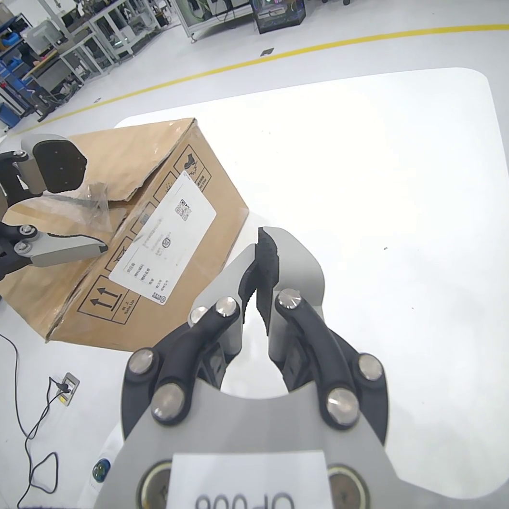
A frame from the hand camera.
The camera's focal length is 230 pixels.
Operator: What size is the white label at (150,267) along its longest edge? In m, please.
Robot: 0.124
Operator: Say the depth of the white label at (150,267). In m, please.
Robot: 0.225
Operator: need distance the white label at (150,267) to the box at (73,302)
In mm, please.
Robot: 66
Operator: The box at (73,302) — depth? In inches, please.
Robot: 6.9
